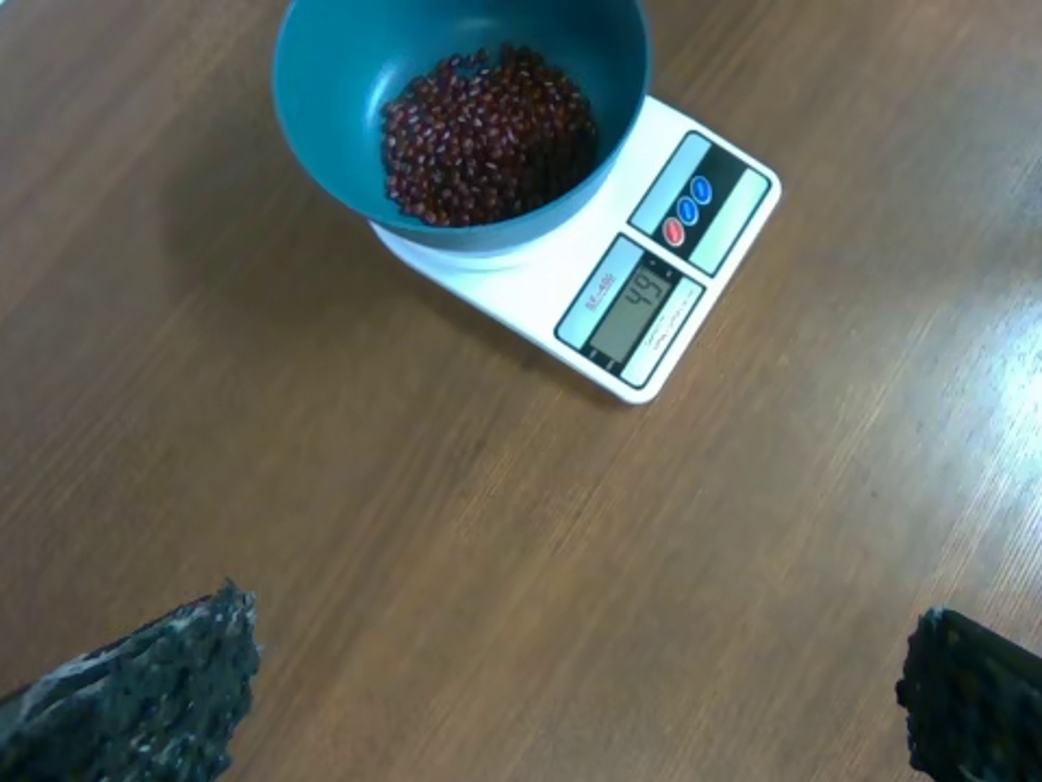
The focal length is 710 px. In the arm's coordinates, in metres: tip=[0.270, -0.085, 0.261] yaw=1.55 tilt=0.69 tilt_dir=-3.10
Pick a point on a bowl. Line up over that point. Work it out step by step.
Bowl: at (331, 109)
Where the gripper would land: (617, 581)
Offset right in the picture ≈ -0.140 m
Offset up in the picture ≈ 0.223 m
Picture right, in the arm's axes = (cos(yaw), sin(yaw)) = (cos(1.55), sin(1.55)) = (0.021, 1.000)
Picture up, in the arm's axes = (-sin(yaw), cos(yaw)) = (-1.000, 0.021)
Move = offset right × picture right + offset up × picture up = -0.140 × (0.021, 1.000) + 0.223 × (-1.000, 0.021) = (-0.226, -0.135) m
New position = tip + move = (0.270, -0.085) + (-0.226, -0.135) = (0.044, -0.220) m
Distance to move = √((-0.226)² + (-0.135)²) = 0.263 m
Lined up to begin with (within 0.02 m)? 0.263 ≥ 0.02, so no
